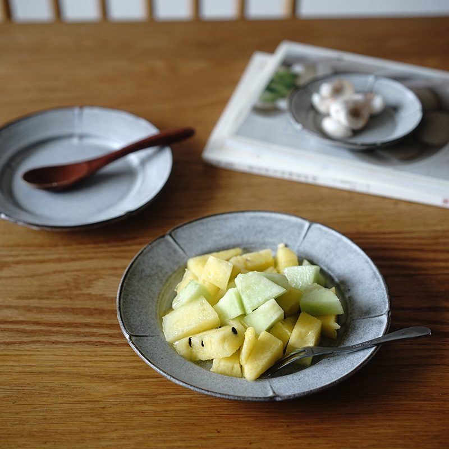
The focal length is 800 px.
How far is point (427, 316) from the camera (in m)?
0.674
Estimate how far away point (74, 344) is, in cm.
65.7
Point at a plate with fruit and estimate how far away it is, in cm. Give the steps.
Position in the image: (251, 305)
Edges: (117, 305), (388, 303)
Size in pixels = √((388 − 117)² + (305 − 303)²) = 271 px
Actual size ≈ 21.9 cm
Distance = focal length × actual size / size in pixels = 800 × 21.9 / 271 = 64.6 cm
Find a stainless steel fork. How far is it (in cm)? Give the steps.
Position in the image: (351, 348)
Edges: (266, 372), (430, 329)
Size in pixels = √((430 − 266)² + (372 − 329)²) = 170 px
Actual size ≈ 13.0 cm
Distance = focal length × actual size / size in pixels = 800 × 13.0 / 170 = 61.2 cm
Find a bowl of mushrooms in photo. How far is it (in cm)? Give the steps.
Position in the image: (356, 110)
Edges: (288, 106), (422, 114)
Size in pixels = √((422 − 288)² + (114 − 106)²) = 134 px
Actual size ≈ 14.7 cm
Distance = focal length × actual size / size in pixels = 800 × 14.7 / 134 = 87.8 cm
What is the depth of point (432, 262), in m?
0.729
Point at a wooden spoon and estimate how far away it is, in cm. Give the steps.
Position in the image: (92, 166)
Edges: (30, 184), (192, 129)
Size in pixels = √((192 − 30)² + (184 − 129)²) = 171 px
Actual size ≈ 17.6 cm
Distance = focal length × actual size / size in pixels = 800 × 17.6 / 171 = 82.3 cm
